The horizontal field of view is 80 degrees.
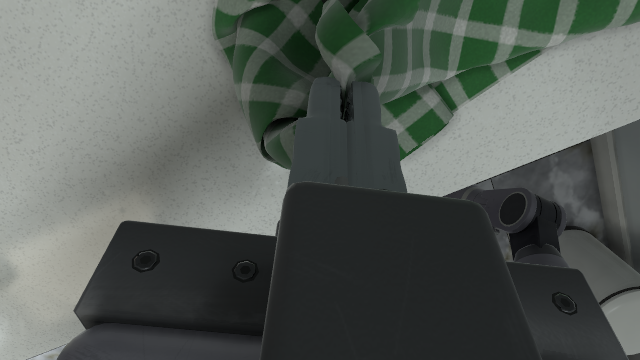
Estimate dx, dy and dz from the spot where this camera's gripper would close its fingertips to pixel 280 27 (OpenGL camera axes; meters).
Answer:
(-0.032, 0.064, -0.077)

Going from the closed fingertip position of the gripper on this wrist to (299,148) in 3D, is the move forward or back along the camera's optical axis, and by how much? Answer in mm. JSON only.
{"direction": "back", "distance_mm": 44}

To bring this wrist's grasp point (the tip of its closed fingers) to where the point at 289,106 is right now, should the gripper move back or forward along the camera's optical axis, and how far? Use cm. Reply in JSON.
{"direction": "forward", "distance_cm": 4.6}

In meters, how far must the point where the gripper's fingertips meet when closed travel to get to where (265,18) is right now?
0.107

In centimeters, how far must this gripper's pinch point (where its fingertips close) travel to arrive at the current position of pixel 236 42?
11.3

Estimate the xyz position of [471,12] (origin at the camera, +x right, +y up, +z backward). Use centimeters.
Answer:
(10.2, 11.3, -25.7)

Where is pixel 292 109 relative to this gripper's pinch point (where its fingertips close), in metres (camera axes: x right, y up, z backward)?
(-0.023, 0.009, -0.046)

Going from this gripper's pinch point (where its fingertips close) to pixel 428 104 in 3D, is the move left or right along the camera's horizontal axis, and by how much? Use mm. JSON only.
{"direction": "right", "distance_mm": 70}

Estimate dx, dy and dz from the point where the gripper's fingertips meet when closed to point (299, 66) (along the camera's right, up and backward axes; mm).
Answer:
(-21, 42, -82)

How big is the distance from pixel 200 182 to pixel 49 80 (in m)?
0.131

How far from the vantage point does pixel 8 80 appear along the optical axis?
28.1cm

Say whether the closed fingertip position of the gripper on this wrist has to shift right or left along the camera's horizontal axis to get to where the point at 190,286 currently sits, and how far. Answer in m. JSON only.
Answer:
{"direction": "left", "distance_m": 0.031}

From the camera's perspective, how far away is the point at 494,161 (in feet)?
1.018

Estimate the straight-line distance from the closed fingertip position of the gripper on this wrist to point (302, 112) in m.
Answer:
0.052

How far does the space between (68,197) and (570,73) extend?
1.349 ft

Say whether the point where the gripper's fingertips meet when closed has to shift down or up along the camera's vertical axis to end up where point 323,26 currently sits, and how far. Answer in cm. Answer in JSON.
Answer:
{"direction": "up", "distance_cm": 3.0}

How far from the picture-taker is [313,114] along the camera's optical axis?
126 mm

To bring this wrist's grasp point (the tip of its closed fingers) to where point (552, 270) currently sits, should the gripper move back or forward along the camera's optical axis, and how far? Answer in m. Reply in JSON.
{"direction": "back", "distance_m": 0.077}

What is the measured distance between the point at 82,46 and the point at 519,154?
342 mm

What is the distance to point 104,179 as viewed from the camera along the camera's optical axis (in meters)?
0.314
